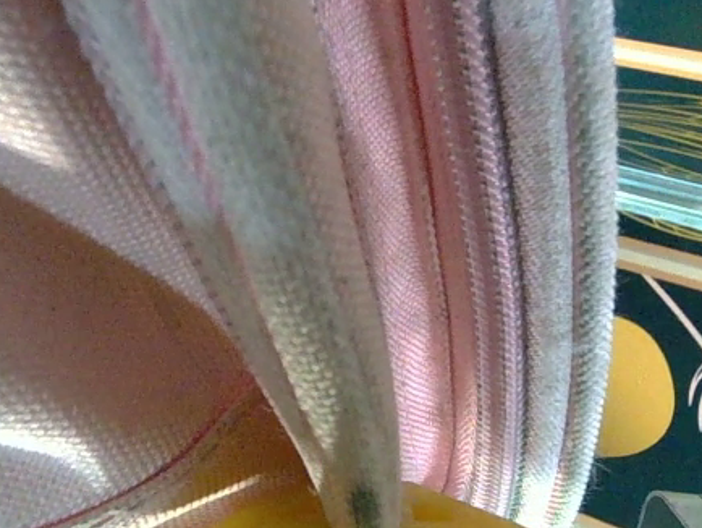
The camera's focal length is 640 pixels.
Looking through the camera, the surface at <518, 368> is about 0.10 m away.
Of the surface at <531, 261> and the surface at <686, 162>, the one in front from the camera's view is the surface at <531, 261>.
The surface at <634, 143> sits 0.76 m from the camera.
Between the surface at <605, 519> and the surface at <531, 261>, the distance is 0.78 m.
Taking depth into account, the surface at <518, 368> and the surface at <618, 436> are 0.77 m apart.
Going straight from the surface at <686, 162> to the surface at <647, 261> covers 0.13 m.
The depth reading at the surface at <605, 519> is 0.75 m.
